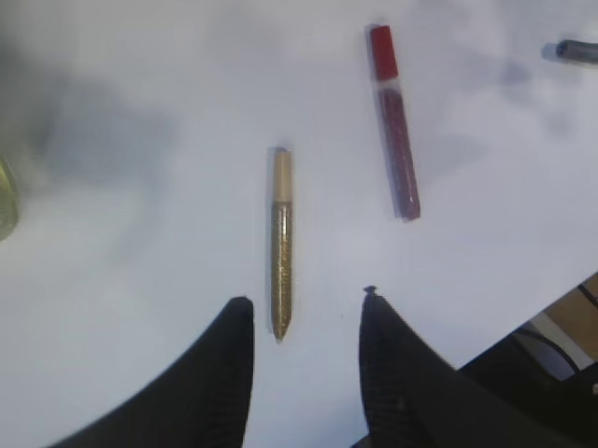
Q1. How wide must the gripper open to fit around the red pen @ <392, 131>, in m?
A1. Looks like 0.015 m.

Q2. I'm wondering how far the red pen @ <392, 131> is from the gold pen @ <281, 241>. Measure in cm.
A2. About 10.3 cm.

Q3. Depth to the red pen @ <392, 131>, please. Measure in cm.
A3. About 30.4 cm from the camera.

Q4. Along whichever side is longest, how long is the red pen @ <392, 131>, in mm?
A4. Roughly 127 mm at its longest.

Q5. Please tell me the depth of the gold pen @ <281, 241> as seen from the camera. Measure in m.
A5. Looks like 0.301 m.

